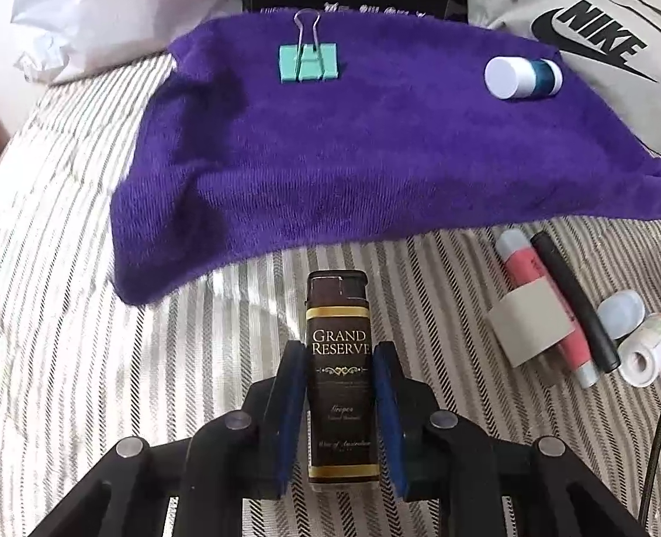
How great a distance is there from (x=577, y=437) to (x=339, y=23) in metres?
0.326

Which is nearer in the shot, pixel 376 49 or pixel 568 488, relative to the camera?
pixel 568 488

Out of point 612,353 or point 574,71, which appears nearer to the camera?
point 612,353

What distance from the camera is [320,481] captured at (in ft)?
0.323

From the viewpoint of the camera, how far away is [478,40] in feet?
0.878

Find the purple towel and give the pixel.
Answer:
(374, 159)

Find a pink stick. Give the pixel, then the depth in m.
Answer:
[575,349], 0.133 m

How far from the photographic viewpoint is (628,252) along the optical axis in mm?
179

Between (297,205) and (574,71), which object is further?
(574,71)

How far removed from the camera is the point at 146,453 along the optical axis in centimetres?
6.4

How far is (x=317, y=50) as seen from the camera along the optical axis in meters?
0.225

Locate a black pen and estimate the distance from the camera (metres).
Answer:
(571, 298), 0.144 metres

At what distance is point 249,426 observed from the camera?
0.245ft

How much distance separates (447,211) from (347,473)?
0.120 m

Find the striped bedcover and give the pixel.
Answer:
(51, 322)

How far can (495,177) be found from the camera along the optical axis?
0.149 m

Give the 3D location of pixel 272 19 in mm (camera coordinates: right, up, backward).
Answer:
(-49, 202, -239)

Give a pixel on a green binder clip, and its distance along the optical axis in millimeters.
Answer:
[309, 59], 226 millimeters

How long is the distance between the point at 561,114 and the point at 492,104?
0.254 ft

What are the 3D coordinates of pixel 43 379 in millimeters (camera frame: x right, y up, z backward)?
(-133, -52, -121)

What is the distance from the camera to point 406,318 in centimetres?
15.0

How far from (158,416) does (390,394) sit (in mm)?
92

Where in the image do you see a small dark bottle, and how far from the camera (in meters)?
[342,380], 0.112 meters
